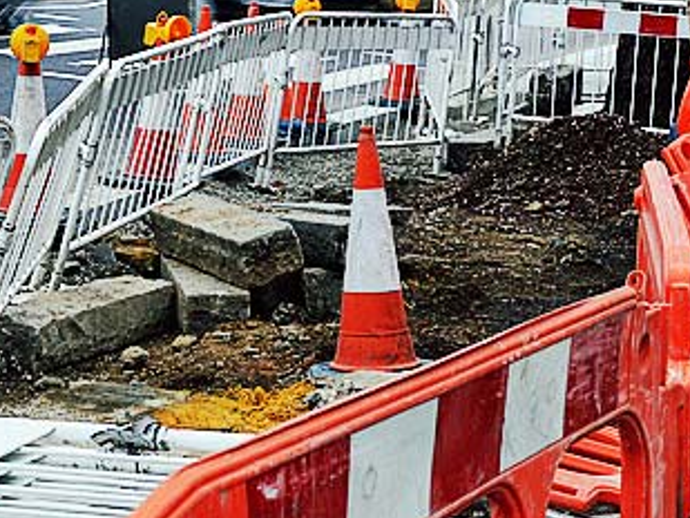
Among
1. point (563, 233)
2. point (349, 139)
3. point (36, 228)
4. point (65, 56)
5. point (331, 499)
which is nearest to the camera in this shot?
point (331, 499)

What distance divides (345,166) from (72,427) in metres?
8.32

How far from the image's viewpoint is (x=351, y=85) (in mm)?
13777

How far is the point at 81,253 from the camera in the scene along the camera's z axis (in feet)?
32.5

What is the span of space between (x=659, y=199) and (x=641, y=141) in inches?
348

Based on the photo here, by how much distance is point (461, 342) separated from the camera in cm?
895

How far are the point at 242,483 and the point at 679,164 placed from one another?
286 inches

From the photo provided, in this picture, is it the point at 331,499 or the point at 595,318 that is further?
the point at 595,318

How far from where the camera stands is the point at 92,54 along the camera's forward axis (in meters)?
22.2

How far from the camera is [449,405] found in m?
3.21

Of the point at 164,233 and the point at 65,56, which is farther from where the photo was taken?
the point at 65,56

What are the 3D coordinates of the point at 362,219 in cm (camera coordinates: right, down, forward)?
(7, -16, 802)

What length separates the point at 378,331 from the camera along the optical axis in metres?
8.00

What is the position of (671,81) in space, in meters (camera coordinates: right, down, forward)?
(2.51, -1.37, 15.61)

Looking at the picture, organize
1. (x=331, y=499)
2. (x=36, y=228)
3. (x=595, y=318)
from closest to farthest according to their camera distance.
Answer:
1. (x=331, y=499)
2. (x=595, y=318)
3. (x=36, y=228)

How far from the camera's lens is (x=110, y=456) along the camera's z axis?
16.2 ft

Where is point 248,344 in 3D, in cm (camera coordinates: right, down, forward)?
(-42, 38, 881)

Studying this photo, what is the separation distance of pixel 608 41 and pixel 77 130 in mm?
8824

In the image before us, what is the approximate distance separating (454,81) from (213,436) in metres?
10.1

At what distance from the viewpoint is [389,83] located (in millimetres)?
14240

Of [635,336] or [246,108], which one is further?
[246,108]

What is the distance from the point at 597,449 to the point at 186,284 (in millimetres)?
3142

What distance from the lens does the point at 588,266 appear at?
1075 centimetres
